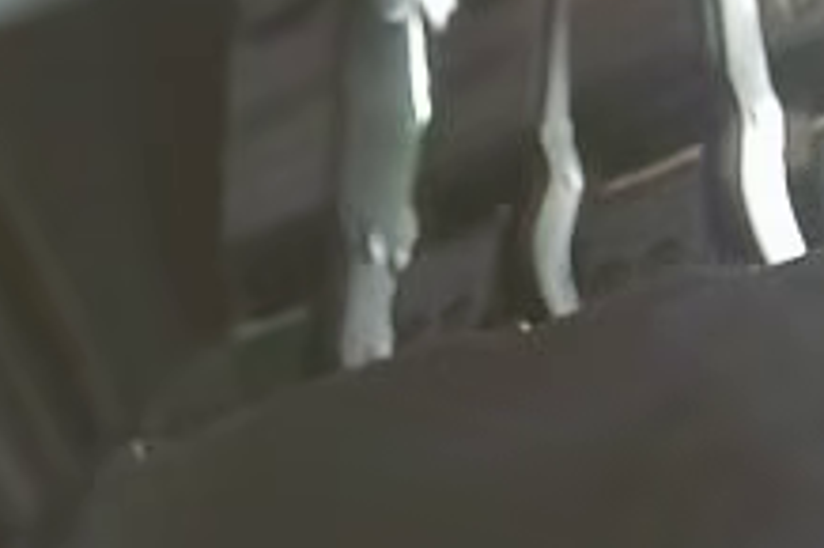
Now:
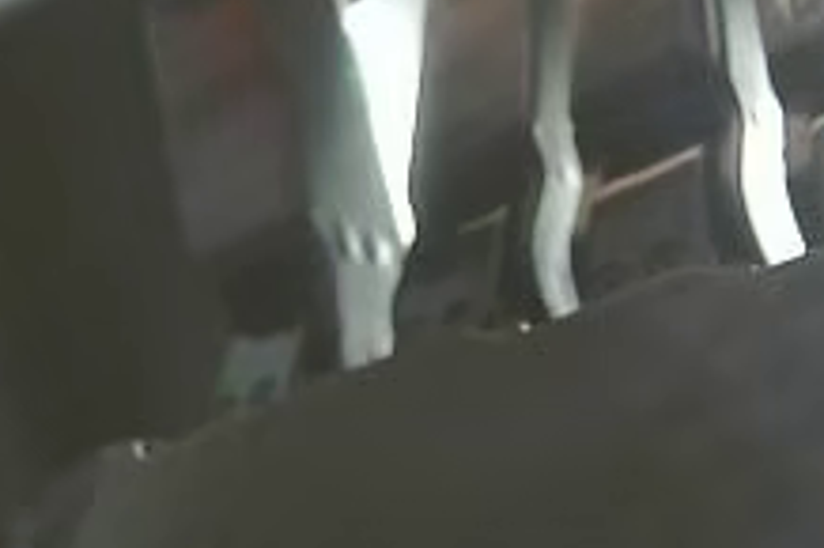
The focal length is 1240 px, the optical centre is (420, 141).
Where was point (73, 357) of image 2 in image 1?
[216, 283]
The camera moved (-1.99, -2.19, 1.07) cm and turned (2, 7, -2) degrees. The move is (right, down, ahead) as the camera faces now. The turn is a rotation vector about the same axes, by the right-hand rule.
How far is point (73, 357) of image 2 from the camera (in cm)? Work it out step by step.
In image 1: (216, 283)
Lens distortion: small
Corrected for the turn = (216, 283) rotated by (-2, -7, 2) degrees = (49, 322)
Disparity in y = 322 − 357 = -35 px
Pixels from centre = 322 − 141 = 181 px
Depth = (focal length × move down − pixels from centre × move ahead) / disparity = (1240 × (-2.19) − 181 × 1.07) / (-35) = (-2715.6 − 193.67) / (-35) = -2909.27 / (-35) = 83.1 cm
